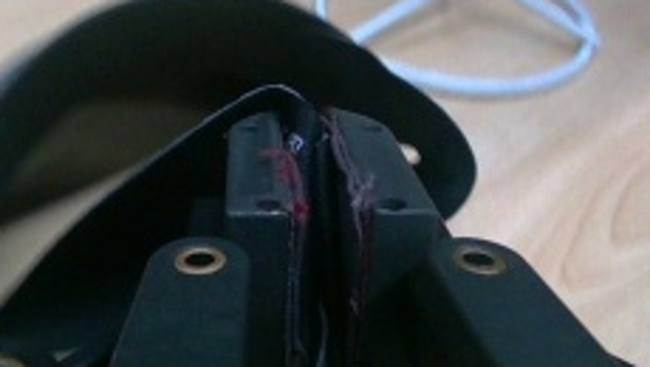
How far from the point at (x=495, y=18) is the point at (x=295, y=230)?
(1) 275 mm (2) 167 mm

1

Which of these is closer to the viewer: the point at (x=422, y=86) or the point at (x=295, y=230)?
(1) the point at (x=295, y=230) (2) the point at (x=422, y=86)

1

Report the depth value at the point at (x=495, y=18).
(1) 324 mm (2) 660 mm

1

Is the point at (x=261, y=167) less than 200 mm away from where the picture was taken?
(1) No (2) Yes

2

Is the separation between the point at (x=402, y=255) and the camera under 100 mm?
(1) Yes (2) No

1

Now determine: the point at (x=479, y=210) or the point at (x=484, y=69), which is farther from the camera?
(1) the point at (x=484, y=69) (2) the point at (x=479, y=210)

1

